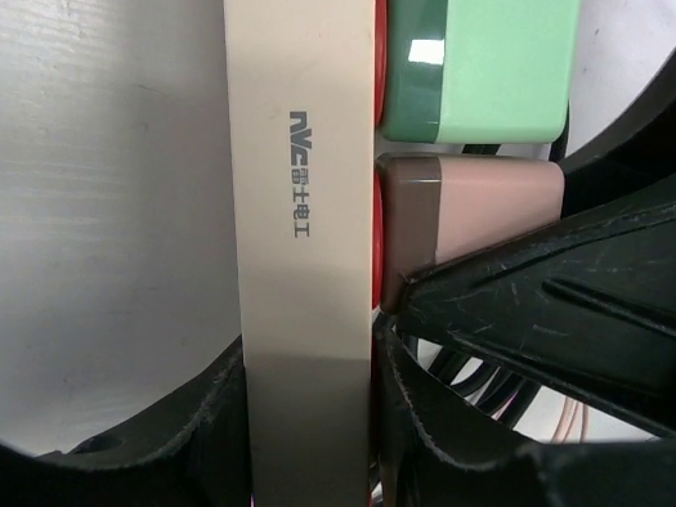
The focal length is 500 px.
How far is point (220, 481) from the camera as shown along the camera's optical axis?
0.282 ft

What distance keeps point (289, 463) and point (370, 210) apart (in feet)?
0.21

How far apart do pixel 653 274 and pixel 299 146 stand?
88 mm

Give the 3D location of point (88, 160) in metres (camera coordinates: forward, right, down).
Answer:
(0.126, -0.063, -0.023)

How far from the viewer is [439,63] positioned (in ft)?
0.36

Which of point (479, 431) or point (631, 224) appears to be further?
point (631, 224)

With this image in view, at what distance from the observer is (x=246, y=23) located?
0.09m

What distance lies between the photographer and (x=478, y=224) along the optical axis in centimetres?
12.0

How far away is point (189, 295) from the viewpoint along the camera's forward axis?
0.15 m

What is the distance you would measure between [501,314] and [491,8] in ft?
0.23

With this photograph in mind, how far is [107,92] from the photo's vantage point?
0.12 metres

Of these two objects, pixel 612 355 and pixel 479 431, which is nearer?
pixel 479 431

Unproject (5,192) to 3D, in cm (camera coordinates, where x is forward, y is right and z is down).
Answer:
(11.8, -7.8, -1.4)

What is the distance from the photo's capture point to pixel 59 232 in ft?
0.42

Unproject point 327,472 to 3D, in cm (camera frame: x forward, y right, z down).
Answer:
(12.0, -0.2, 5.2)

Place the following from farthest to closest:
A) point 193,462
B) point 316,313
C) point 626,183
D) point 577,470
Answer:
point 626,183, point 316,313, point 193,462, point 577,470

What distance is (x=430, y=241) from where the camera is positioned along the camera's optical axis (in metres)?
0.12

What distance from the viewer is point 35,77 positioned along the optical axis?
0.378ft

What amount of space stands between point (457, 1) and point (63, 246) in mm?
111

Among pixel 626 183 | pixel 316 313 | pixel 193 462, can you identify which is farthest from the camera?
pixel 626 183

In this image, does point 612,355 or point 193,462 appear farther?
point 612,355

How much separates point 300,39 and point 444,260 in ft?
0.20

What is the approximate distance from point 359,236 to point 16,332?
0.09m
